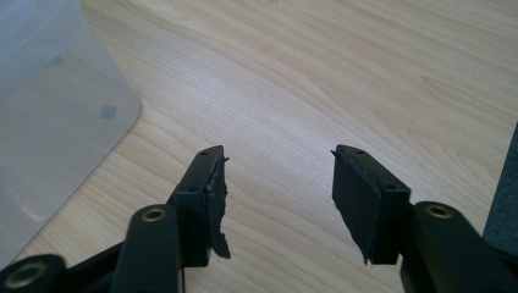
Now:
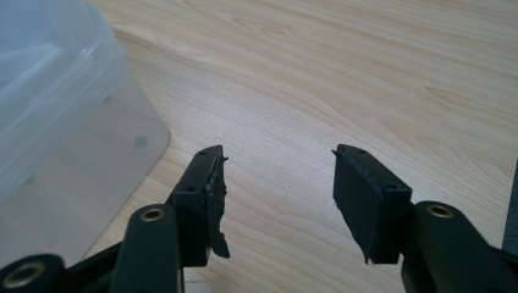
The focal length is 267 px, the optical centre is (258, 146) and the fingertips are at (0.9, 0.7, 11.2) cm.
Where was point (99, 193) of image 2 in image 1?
[57, 167]
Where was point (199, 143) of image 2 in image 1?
[174, 118]
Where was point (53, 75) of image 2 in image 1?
out of view
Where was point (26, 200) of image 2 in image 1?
out of view
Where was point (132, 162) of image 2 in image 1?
[95, 135]
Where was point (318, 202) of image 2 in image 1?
[297, 191]
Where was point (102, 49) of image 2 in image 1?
out of view
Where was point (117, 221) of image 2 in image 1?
[77, 199]
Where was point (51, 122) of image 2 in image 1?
out of view
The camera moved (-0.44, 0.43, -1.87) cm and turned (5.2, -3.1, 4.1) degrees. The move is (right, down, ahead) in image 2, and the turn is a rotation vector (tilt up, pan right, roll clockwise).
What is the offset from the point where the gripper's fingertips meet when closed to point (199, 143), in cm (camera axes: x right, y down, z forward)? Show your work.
Match in image 1: (174, 118)
Lens distortion: small
Without the rotation = (174, 118) rotated by (-5.2, 3.1, -4.1) degrees = (189, 148)
Parallax in x = 189 - 199 = -10 px
Pixels from centre = 189 - 258 = -69 px
Depth = (focal length * move right - pixels from centre * move ahead) / parallax = (267 * (-0.44) - (-69) * (-1.87)) / (-10) = (-117.48 - 129.03) / (-10) = -246.51 / (-10) = 24.7 cm
Right of the camera = (x - centre x) * depth / focal length = (199 - 258) * 24.7 / 267 = -5.5 cm
Down from the camera = (y - centre y) * depth / focal length = (143 - 146) * 24.7 / 267 = -0.3 cm
Offset = (right, down, depth) - fingertips = (-5.5, -0.3, 24.7) - (0.9, 0.7, 11.2) = (-6.4, -1.0, 13.5) cm
Is that point where the fingertips would close? no
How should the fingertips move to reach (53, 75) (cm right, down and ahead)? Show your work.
Match in image 1: out of view, so can't triangulate
Depth ≈ 13.0 cm
Right of the camera = (x - centre x) * depth / focal length = (53 - 258) * 13.0 / 267 = -10.0 cm
Down from the camera = (y - centre y) * depth / focal length = (75 - 146) * 13.0 / 267 = -3.5 cm
Offset = (right, down, depth) - fingertips = (-10.0, -3.5, 13.0) - (0.9, 0.7, 11.2) = (-10.9, -4.2, 1.8) cm
Is that point where the fingertips would close? no
